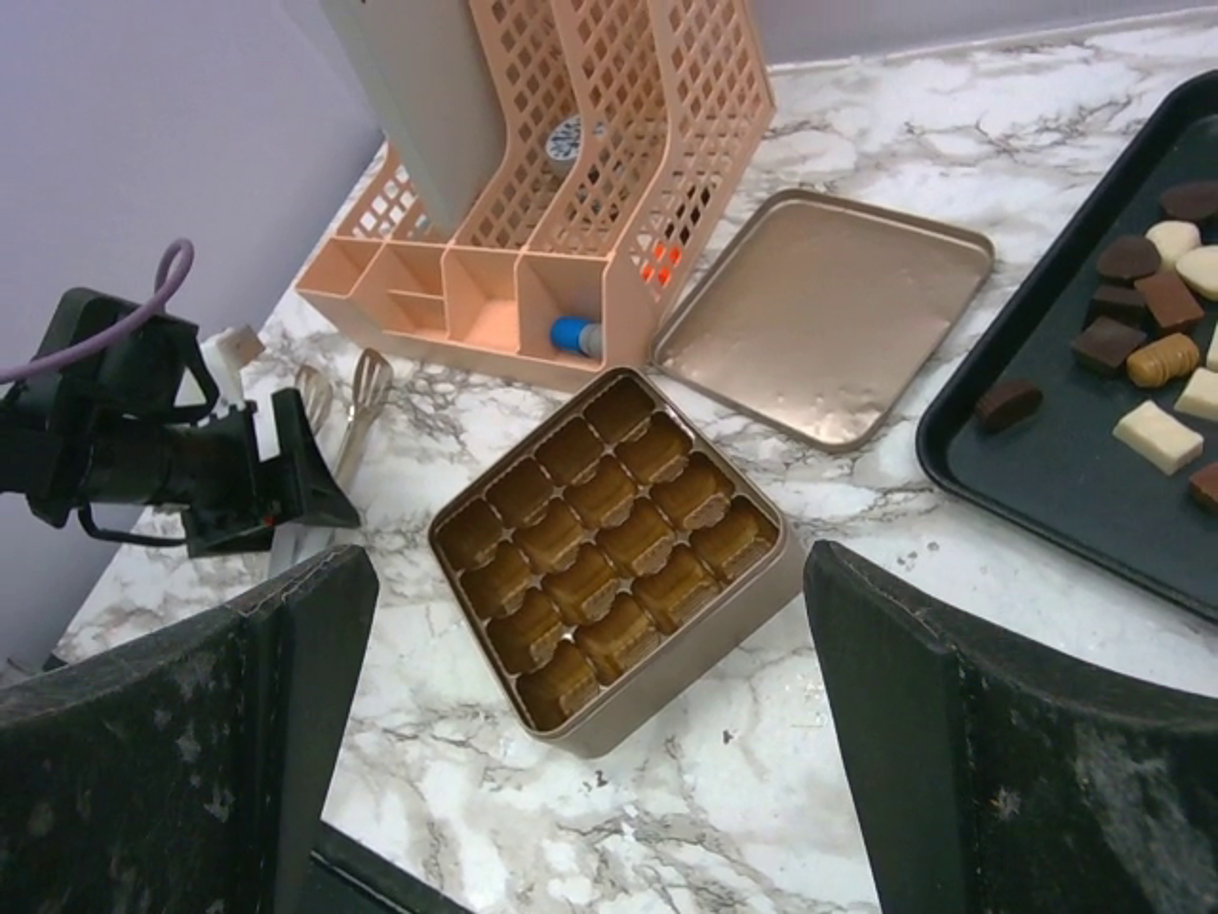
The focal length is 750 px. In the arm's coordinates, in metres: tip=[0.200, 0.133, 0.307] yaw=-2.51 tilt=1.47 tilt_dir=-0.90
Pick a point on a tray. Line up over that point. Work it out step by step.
Tray: at (830, 296)
Spot straight below the gripper: (838, 799)
Error right in the image ≈ 0.053 m
Error up in the image ≈ 0.326 m
Image right, in the arm's axes = (cos(yaw), sin(yaw)) = (cos(-2.51), sin(-2.51)) = (-0.807, -0.590)
Image up, in the arm's axes = (-sin(yaw), cos(yaw)) = (0.590, -0.807)
Move = error right * image right + error up * image up = 0.053 * (-0.807, -0.590) + 0.326 * (0.590, -0.807) = (0.150, -0.294) m
New position = tip + move = (0.200, 0.133) + (0.150, -0.294) = (0.350, -0.161) m
Length of the move = sqrt(0.150^2 + (-0.294)^2) = 0.330 m
Lined up to begin with (within 0.02 m)? 0.330 >= 0.02, so no
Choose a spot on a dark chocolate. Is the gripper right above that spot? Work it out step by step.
Dark chocolate: at (1131, 258)
Spot straight below the gripper: (838, 799)
Error right in the image ≈ 0.223 m
Error up in the image ≈ 0.273 m
Image right, in the arm's axes = (cos(yaw), sin(yaw)) = (cos(-2.51), sin(-2.51)) = (-0.807, -0.590)
Image up, in the arm's axes = (-sin(yaw), cos(yaw)) = (0.590, -0.807)
Move = error right * image right + error up * image up = 0.223 * (-0.807, -0.590) + 0.273 * (0.590, -0.807) = (-0.019, -0.352) m
New position = tip + move = (0.200, 0.133) + (-0.019, -0.352) = (0.181, -0.219) m
Length of the move = sqrt((-0.019)^2 + (-0.352)^2) = 0.353 m
Lined up (within 0.02 m)? 0.353 >= 0.02, so no
